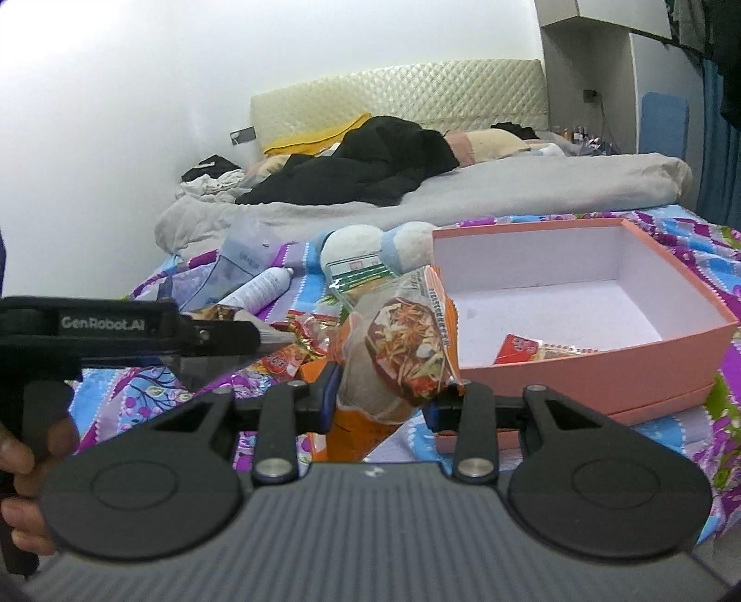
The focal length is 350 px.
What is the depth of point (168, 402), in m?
0.420
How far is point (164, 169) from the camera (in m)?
1.635
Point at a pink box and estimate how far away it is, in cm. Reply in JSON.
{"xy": [600, 285], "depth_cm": 50.6}
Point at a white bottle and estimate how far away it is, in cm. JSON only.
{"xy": [271, 283], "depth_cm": 64.0}
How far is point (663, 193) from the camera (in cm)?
74.7
